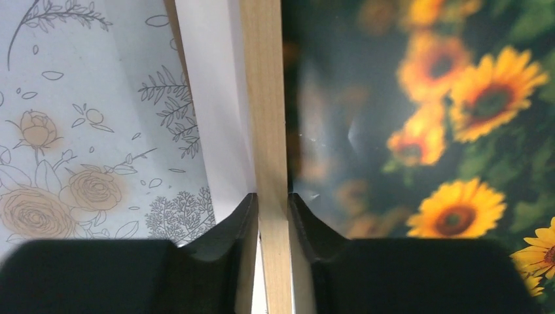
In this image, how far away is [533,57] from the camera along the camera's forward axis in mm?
130

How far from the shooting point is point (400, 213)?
16.8cm

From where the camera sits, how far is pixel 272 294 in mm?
172

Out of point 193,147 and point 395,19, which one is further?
point 193,147

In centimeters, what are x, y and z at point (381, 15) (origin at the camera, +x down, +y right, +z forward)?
(-6.2, 4.4, 11.9)

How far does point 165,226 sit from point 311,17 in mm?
138

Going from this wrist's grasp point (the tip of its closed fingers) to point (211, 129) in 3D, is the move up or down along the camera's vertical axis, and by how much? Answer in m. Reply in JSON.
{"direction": "up", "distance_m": 0.034}

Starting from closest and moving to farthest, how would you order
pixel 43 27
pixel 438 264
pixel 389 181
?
pixel 438 264 → pixel 43 27 → pixel 389 181

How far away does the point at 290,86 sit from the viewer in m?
0.131

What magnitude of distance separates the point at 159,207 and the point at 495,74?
18.6 centimetres

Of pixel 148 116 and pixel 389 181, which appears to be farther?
pixel 389 181

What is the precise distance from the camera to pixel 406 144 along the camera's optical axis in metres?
0.148

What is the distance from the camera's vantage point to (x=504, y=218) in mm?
174

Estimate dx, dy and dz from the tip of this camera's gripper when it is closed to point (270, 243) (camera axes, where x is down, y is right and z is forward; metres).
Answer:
(0.027, -0.002, 0.004)

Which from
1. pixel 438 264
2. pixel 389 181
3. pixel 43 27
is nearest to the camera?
pixel 438 264

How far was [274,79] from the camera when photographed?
0.117m

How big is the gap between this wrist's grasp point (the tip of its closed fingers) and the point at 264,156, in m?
0.028

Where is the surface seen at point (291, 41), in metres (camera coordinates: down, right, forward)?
(-0.052, 0.005, 0.122)

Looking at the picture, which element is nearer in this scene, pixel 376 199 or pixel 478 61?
pixel 478 61

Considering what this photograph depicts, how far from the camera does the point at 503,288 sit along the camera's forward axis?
0.032 meters

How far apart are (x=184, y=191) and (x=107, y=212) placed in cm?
4.8

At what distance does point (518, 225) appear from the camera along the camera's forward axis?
17.7 cm

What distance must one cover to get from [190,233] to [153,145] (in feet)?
0.195

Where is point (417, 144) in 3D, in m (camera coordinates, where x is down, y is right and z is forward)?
(-0.008, 0.073, 0.148)

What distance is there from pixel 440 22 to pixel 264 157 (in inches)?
3.84

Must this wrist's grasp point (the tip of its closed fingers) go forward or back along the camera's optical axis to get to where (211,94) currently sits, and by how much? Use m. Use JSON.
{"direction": "back", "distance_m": 0.018}

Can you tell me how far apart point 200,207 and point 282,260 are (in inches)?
2.18
